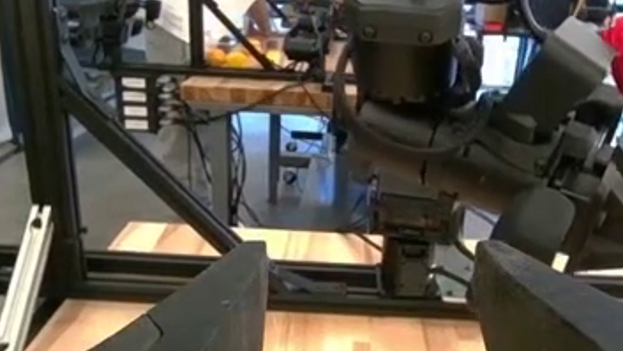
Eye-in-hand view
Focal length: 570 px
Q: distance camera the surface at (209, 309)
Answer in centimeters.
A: ~7.6 cm
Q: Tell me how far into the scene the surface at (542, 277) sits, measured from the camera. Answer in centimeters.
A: ~8.7 cm
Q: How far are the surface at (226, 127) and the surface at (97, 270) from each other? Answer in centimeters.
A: ~107.7 cm
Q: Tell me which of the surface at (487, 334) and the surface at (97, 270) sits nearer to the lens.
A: The surface at (487, 334)
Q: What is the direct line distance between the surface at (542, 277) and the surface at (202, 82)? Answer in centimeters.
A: ~165.8 cm
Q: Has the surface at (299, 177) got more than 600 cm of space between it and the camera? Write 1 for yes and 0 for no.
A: 0
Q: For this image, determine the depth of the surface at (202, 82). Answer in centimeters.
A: ~168.2 cm
